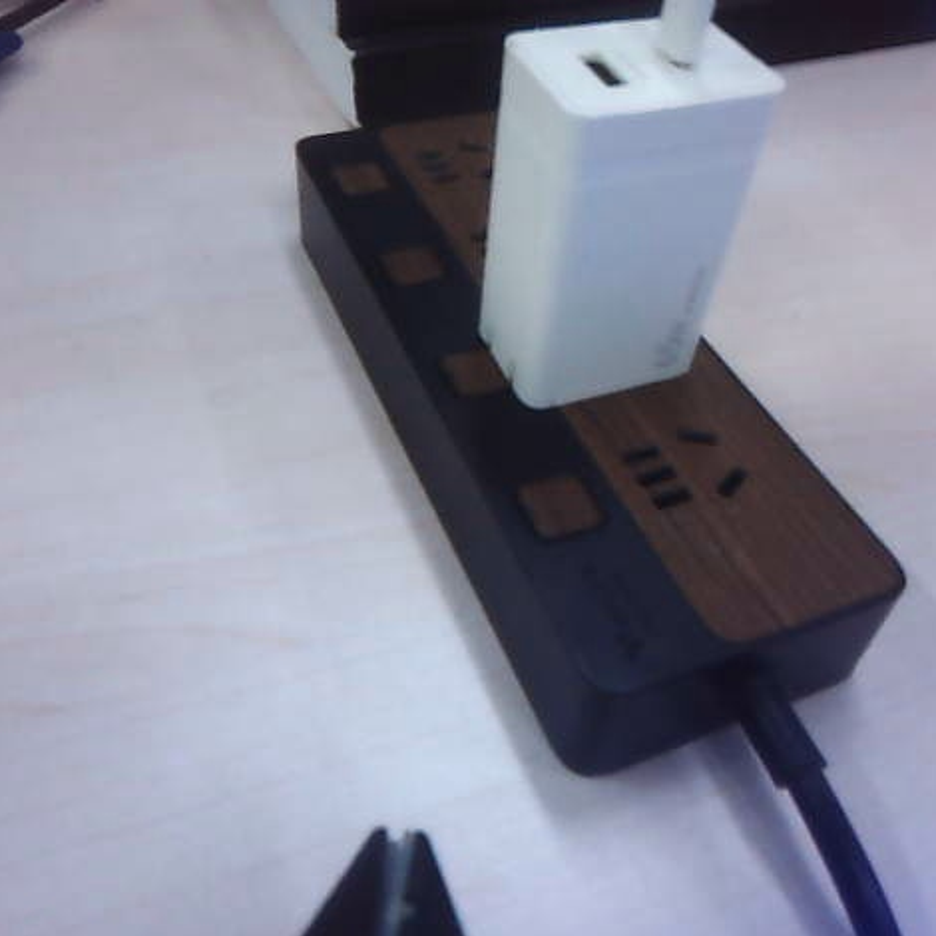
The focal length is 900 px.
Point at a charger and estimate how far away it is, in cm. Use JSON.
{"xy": [620, 222], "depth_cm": 16.8}
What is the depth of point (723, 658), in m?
0.161
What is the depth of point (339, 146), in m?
0.267
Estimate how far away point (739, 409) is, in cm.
20.1
